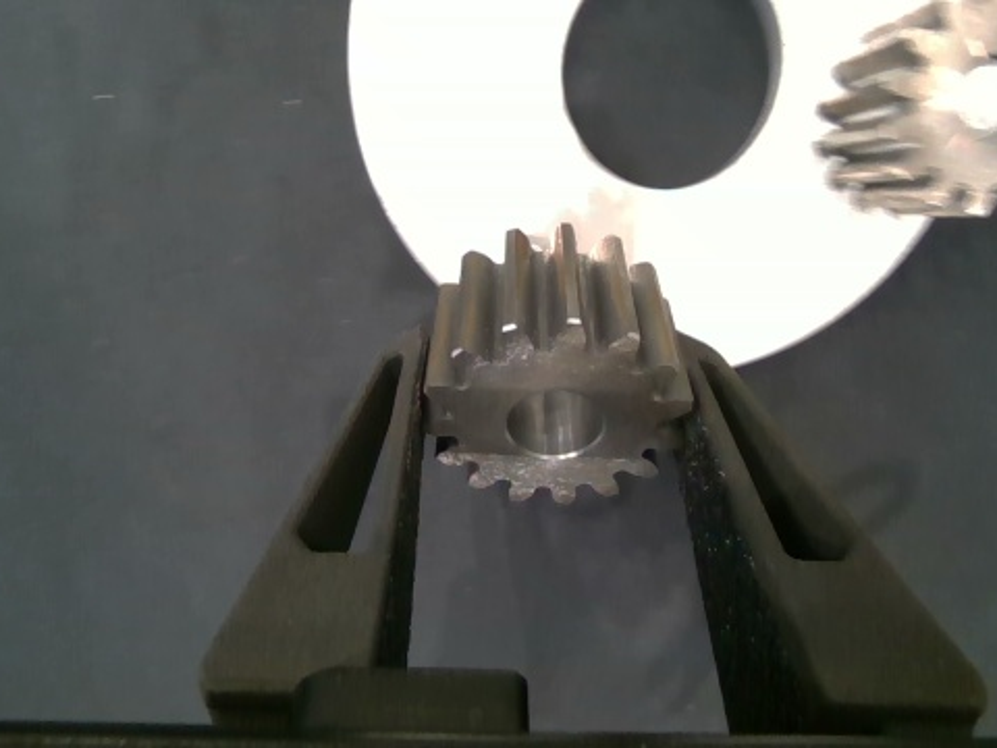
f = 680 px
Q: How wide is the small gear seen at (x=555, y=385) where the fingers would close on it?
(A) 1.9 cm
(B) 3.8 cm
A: (B) 3.8 cm
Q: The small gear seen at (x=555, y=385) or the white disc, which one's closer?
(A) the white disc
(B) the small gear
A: (B) the small gear
